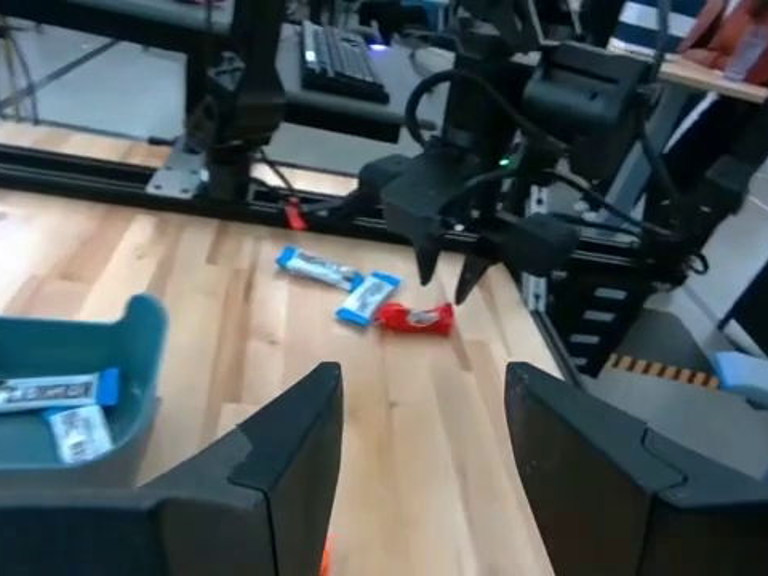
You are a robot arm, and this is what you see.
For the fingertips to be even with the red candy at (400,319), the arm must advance 36.9 cm.
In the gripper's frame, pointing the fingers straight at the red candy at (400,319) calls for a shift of 1.0 cm to the right and 14.1 cm down.
